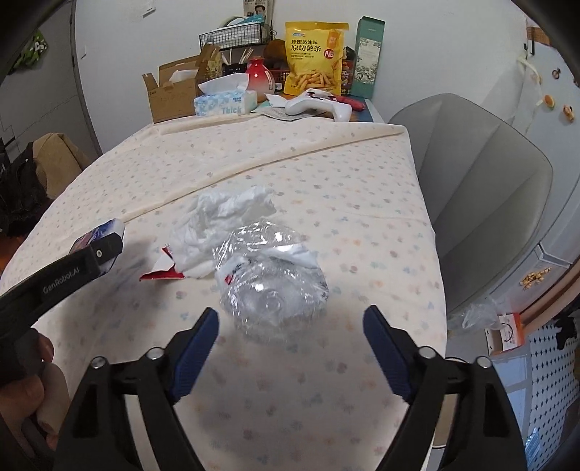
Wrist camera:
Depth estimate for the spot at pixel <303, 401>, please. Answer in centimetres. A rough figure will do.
12 centimetres

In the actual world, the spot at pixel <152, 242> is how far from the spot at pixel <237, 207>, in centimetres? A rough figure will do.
12 centimetres

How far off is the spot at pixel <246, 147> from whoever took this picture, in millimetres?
324 millimetres

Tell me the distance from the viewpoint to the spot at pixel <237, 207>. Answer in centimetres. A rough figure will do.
16 centimetres

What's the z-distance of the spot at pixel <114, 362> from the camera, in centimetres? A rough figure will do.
13 centimetres

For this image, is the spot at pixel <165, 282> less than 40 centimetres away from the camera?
yes

